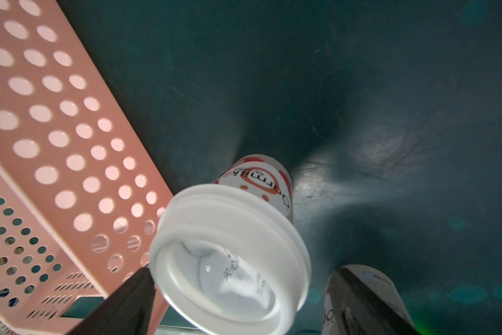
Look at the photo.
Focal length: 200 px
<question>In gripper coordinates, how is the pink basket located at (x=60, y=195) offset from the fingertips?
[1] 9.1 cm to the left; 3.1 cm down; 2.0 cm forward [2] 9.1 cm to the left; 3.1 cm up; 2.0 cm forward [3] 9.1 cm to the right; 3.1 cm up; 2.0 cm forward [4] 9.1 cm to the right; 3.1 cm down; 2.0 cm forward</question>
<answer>2</answer>
